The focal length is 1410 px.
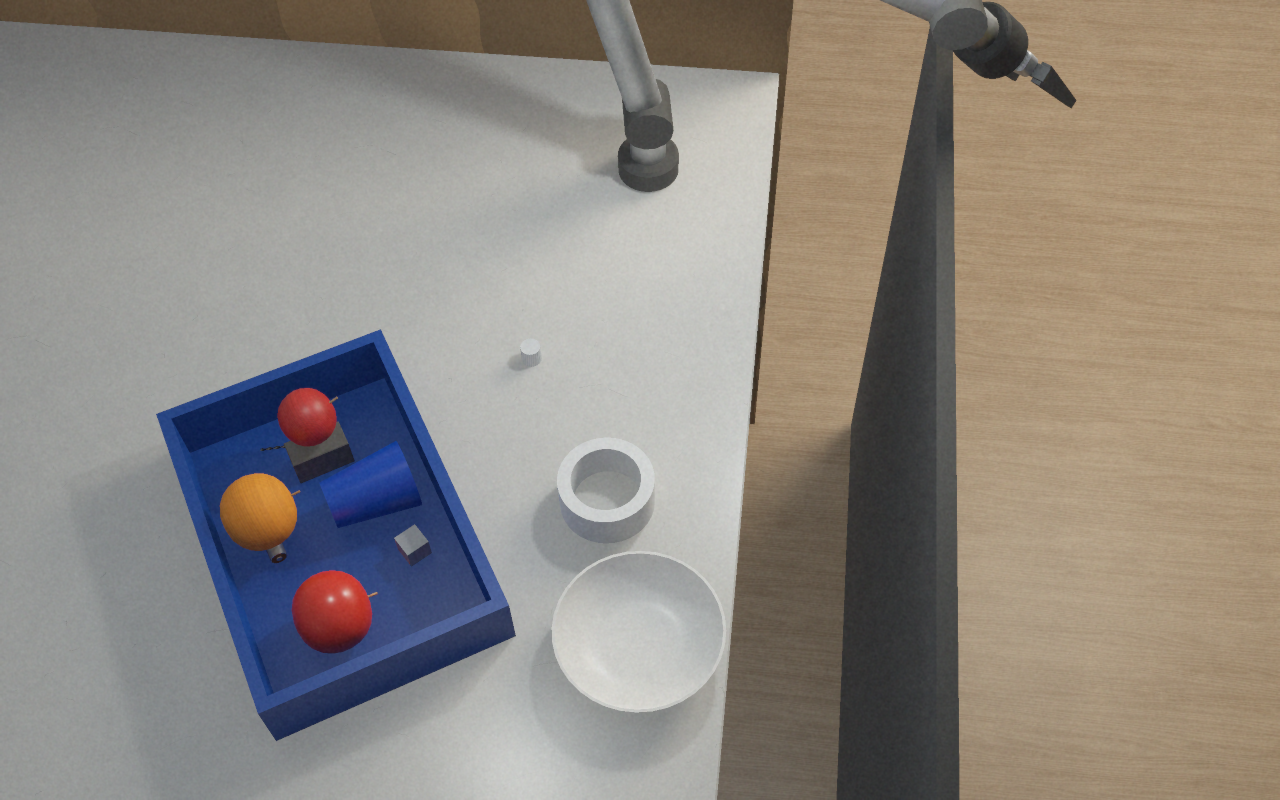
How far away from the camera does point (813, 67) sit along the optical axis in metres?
3.18

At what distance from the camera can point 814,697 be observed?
2362mm

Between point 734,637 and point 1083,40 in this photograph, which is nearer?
point 734,637

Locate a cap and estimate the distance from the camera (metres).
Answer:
[531, 352], 1.642 metres

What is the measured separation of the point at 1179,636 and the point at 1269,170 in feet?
3.72

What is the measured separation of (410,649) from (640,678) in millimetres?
235

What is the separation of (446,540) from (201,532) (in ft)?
0.83

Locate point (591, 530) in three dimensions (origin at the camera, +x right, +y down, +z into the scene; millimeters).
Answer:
(-52, 139, 1512)

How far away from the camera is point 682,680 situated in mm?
1429

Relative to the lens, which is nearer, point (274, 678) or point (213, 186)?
point (274, 678)

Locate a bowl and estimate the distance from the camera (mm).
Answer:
(638, 631), 1469 mm

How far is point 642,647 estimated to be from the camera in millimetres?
1459

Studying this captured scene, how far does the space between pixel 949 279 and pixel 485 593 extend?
60.4 centimetres

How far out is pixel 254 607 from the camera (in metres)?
1.49

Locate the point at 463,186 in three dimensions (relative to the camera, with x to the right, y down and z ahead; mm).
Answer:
(-227, -274, 1819)

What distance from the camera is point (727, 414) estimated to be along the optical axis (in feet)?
5.31

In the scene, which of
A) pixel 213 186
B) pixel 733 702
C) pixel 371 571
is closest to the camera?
pixel 371 571

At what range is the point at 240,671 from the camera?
1.46 meters

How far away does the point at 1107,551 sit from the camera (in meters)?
2.50
